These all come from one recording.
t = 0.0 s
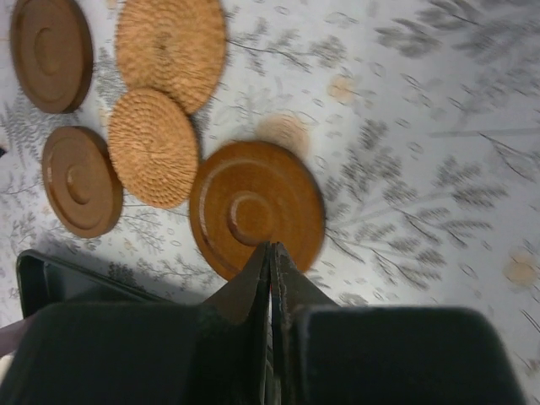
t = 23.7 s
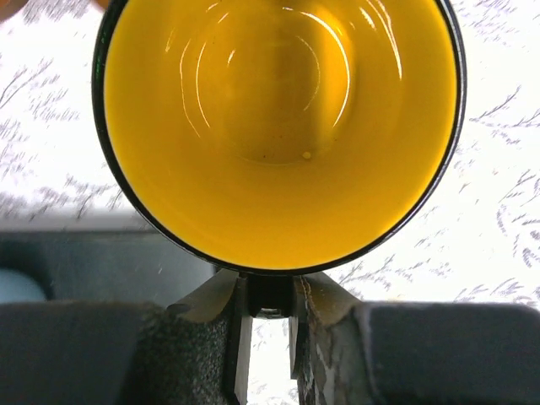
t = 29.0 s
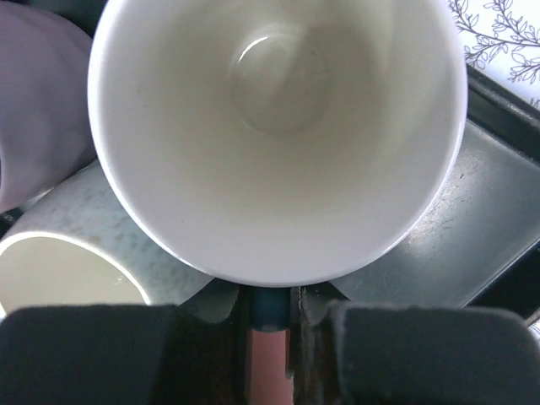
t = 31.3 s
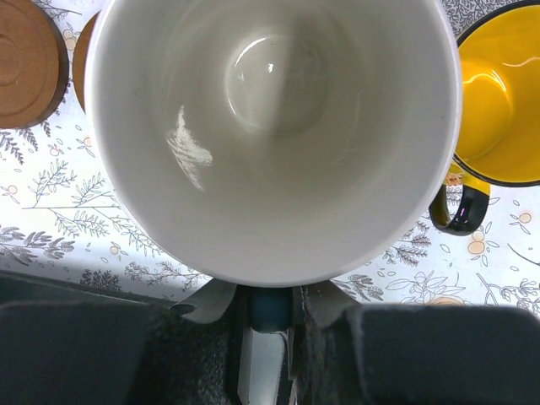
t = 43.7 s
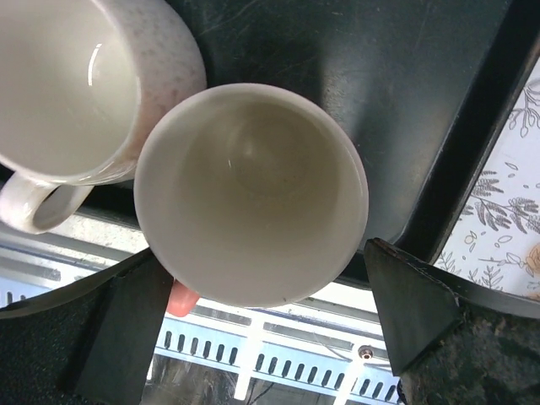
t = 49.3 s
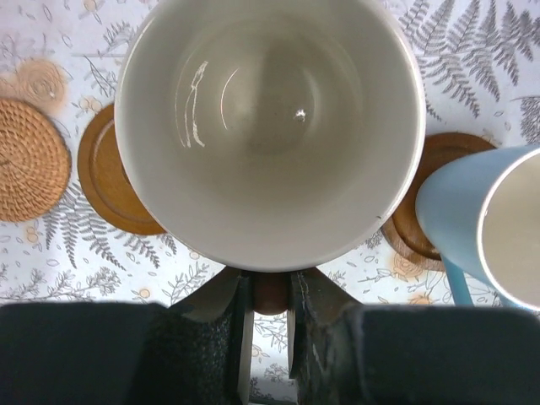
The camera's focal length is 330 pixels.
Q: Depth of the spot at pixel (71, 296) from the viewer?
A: roughly 28.3 cm
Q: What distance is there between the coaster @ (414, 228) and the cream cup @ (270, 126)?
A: roughly 18.0 cm
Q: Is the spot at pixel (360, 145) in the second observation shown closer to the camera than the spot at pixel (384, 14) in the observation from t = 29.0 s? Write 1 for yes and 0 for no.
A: 0
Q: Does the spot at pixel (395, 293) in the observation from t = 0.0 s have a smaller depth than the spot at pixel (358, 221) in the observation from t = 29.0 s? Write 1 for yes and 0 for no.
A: 0
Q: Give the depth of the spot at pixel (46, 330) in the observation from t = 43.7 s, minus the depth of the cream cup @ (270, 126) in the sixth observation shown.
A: -6.5 cm
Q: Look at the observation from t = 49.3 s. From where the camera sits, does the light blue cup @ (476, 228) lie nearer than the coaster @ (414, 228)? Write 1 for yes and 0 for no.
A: 1
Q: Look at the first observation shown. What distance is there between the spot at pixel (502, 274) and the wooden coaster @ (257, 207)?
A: roughly 15.2 cm
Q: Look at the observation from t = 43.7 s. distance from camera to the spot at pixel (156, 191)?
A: roughly 12.2 cm
